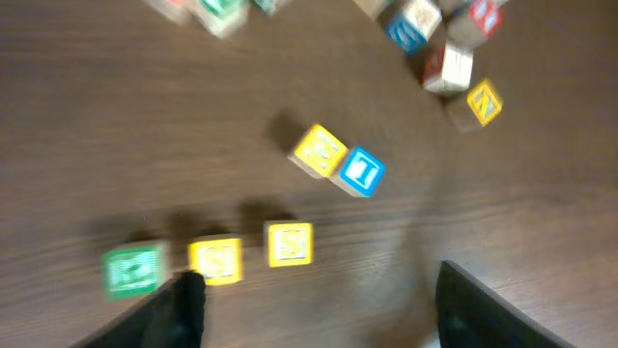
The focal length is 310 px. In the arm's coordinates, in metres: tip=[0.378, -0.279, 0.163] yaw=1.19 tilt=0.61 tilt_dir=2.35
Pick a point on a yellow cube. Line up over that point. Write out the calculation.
Yellow cube: at (215, 252)
Where the gripper would land: (253, 234)
Offset right in the image ≈ -0.029 m
Offset up in the image ≈ -0.009 m
Image right, in the arm's axes = (cos(yaw), sin(yaw)) = (cos(1.19), sin(1.19)) = (0.372, 0.928)
Image up, in the arm's axes = (-sin(yaw), cos(yaw)) = (-0.928, 0.372)
Move = offset right * image right + offset up * image up = -0.029 * (0.372, 0.928) + (-0.009) * (-0.928, 0.372) = (-0.002, -0.030) m
New position = tip + move = (0.378, -0.279) + (-0.002, -0.030) = (0.376, -0.309) m
Length of the move = sqrt((-0.002)^2 + (-0.030)^2) = 0.030 m
Already lined up (within 0.02 m)? 0.030 >= 0.02, so no
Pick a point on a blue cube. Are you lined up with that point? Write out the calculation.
Blue cube: at (357, 178)
Where the gripper would land: (253, 234)
Offset right in the image ≈ 0.076 m
Offset up in the image ≈ 0.046 m
Image right, in the arm's axes = (cos(yaw), sin(yaw)) = (cos(1.19), sin(1.19)) = (0.372, 0.928)
Image up, in the arm's axes = (-sin(yaw), cos(yaw)) = (-0.928, 0.372)
Move = offset right * image right + offset up * image up = 0.076 * (0.372, 0.928) + 0.046 * (-0.928, 0.372) = (-0.014, 0.088) m
New position = tip + move = (0.378, -0.279) + (-0.014, 0.088) = (0.364, -0.191) m
Length of the move = sqrt((-0.014)^2 + 0.088^2) = 0.089 m
Lined up (within 0.02 m)? 0.089 >= 0.02, so no
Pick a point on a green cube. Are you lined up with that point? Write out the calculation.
Green cube: at (136, 269)
Where the gripper would land: (253, 234)
Offset right in the image ≈ -0.079 m
Offset up in the image ≈ -0.019 m
Image right, in the arm's axes = (cos(yaw), sin(yaw)) = (cos(1.19), sin(1.19)) = (0.372, 0.928)
Image up, in the arm's axes = (-sin(yaw), cos(yaw)) = (-0.928, 0.372)
Move = offset right * image right + offset up * image up = -0.079 * (0.372, 0.928) + (-0.019) * (-0.928, 0.372) = (-0.012, -0.080) m
New position = tip + move = (0.378, -0.279) + (-0.012, -0.080) = (0.366, -0.359) m
Length of the move = sqrt((-0.012)^2 + (-0.080)^2) = 0.081 m
Lined up (within 0.02 m)? 0.081 >= 0.02, so no
